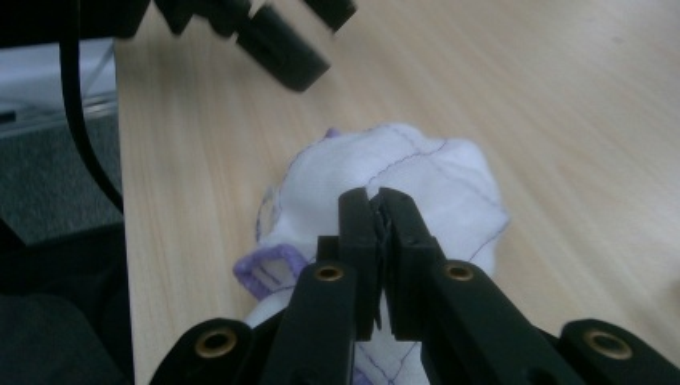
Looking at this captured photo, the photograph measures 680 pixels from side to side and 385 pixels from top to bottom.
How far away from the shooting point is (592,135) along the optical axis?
0.226 metres

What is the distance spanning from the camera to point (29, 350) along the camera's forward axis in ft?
0.668

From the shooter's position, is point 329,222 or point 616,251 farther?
point 616,251

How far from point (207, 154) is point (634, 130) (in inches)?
10.77

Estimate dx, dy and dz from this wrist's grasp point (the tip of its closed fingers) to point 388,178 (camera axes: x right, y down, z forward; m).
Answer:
(0.009, -0.014, 0.014)

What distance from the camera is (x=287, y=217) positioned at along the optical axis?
5.21 inches

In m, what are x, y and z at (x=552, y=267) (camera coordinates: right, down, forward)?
(0.106, 0.036, 0.171)

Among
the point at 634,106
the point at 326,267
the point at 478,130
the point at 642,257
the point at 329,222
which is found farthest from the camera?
the point at 634,106

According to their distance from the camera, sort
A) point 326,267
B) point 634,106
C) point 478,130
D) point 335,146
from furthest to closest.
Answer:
1. point 634,106
2. point 478,130
3. point 335,146
4. point 326,267

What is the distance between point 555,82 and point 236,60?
230mm

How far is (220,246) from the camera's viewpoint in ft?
0.537

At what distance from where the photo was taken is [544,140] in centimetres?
22.0

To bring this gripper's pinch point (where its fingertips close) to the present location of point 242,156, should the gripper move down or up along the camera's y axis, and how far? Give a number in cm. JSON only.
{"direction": "up", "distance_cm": 2.9}

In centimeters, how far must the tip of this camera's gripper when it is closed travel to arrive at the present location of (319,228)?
2.1

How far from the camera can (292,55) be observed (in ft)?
0.514

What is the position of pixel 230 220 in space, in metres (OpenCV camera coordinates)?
(-0.053, 0.013, 0.171)

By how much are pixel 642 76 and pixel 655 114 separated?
43 millimetres

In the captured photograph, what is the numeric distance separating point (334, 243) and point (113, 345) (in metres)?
0.213

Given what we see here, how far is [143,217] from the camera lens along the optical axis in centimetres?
16.9

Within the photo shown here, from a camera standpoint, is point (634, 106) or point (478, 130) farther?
point (634, 106)

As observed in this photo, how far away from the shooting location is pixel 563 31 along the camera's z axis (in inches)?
11.51

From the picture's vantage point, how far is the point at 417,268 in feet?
0.247

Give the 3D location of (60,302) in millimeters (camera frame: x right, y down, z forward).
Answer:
(-191, 74, 237)

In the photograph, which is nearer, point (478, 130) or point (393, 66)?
point (478, 130)

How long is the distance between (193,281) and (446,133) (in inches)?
6.47

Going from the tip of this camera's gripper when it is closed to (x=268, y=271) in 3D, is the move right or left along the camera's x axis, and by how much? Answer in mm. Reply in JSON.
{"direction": "left", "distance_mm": 36}
